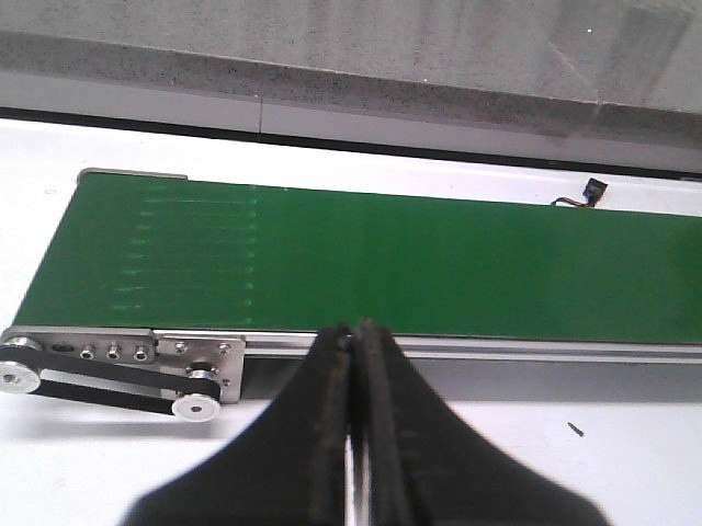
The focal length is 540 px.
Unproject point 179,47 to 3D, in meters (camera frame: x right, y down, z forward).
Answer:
(-0.170, -0.189, 0.535)

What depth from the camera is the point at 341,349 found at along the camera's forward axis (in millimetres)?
96

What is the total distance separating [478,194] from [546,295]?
0.231 metres

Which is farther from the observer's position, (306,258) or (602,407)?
(602,407)

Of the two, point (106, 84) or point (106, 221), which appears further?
point (106, 84)

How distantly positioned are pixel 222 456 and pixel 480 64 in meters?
0.644

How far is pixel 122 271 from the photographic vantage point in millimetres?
345

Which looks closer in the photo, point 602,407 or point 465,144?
point 602,407

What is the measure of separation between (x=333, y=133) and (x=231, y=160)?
123 mm

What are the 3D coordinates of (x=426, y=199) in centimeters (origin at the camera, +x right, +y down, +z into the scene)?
(6.3, -3.3, 45.6)

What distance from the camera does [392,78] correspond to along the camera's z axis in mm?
568

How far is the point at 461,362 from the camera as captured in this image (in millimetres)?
424

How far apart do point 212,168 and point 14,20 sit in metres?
0.229

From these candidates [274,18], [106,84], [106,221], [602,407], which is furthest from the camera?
[274,18]

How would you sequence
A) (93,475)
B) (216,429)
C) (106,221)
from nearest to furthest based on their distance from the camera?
1. (93,475)
2. (216,429)
3. (106,221)

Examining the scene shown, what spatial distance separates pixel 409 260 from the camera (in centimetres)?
39.6

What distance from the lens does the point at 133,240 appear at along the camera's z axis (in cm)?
36.7

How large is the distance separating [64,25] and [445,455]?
0.596m

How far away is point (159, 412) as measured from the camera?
324 mm

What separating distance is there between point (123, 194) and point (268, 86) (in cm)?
22.2

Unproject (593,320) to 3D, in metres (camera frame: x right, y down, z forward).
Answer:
(0.170, 0.057, 0.380)

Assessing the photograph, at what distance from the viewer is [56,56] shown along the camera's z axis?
52.5 cm

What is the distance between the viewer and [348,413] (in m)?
0.089
